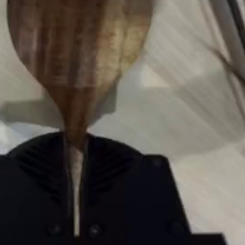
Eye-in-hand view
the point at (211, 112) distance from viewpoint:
0.232 m.
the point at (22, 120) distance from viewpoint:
0.199 m.
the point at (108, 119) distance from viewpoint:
0.215 m.
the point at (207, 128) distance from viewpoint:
0.239 m.
